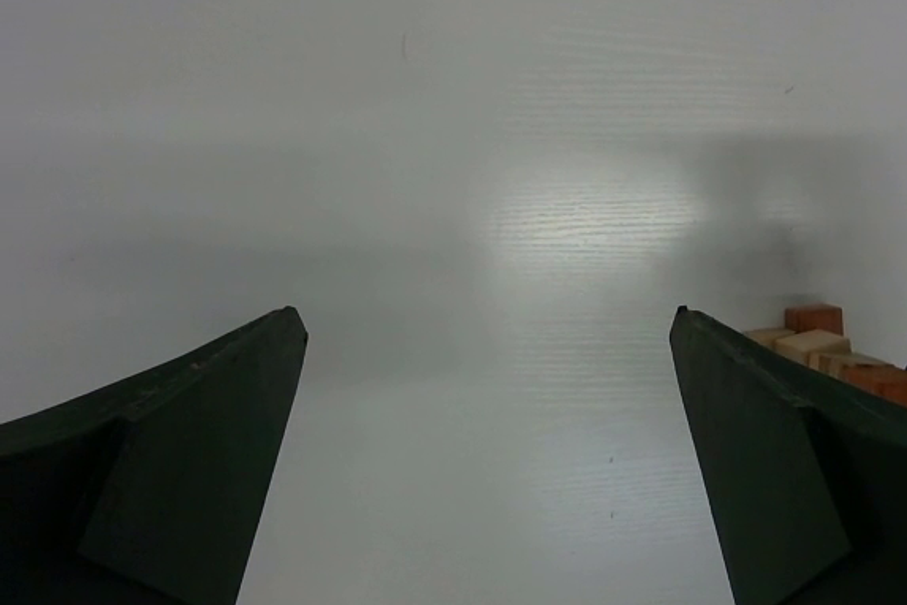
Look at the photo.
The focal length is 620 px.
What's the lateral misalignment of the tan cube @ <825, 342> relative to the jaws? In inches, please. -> Right by 7.2 inches.
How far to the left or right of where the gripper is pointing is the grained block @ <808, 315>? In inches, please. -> Right by 7.3 inches.
